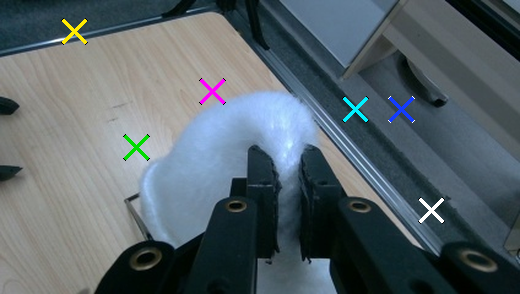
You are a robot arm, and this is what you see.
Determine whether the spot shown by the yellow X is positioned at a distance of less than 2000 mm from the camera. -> yes
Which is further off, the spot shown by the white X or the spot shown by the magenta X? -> the spot shown by the white X
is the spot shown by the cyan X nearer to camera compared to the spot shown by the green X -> no
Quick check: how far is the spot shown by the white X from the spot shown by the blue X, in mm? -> 585 mm
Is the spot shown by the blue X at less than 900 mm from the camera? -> no
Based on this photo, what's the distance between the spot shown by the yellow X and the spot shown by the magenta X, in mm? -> 1114 mm
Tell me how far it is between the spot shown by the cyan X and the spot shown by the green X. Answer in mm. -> 1265 mm
